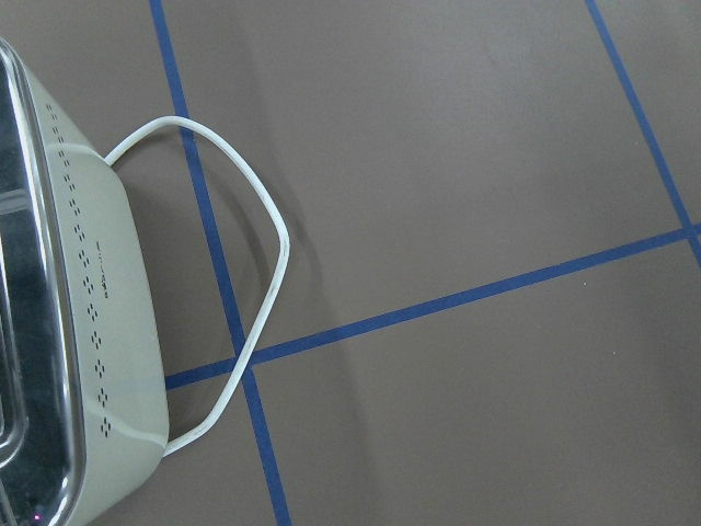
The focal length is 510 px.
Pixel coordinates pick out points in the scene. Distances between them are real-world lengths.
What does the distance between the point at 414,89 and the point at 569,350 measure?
10.29 inches

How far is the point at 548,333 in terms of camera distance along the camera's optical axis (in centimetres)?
42.1

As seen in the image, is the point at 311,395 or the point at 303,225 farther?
the point at 303,225

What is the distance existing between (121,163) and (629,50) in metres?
0.479

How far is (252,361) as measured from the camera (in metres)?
0.391

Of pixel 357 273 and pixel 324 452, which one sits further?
pixel 357 273

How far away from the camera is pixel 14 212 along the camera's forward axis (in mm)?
216

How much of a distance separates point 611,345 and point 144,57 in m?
0.465

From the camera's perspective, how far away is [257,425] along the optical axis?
0.382 metres

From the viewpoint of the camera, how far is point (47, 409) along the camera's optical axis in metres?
0.202

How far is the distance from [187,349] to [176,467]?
8.5 centimetres

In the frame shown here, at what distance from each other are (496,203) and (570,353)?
0.139 metres

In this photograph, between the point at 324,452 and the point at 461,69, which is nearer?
the point at 324,452

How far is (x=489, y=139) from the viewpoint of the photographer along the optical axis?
17.83 inches

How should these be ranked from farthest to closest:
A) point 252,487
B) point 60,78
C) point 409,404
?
point 60,78
point 409,404
point 252,487

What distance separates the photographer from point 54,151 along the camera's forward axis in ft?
0.806

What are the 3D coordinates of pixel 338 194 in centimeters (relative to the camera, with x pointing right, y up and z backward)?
(-1.0, 5.9, -42.7)

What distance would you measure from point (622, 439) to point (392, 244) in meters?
0.243

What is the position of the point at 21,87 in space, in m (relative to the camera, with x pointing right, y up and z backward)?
(-0.152, 0.082, -0.233)

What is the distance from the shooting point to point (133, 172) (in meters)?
0.413

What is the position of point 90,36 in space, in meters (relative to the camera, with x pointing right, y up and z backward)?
(-0.223, 0.196, -0.434)

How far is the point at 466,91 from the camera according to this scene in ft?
1.513

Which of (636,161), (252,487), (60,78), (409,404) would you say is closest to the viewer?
(252,487)
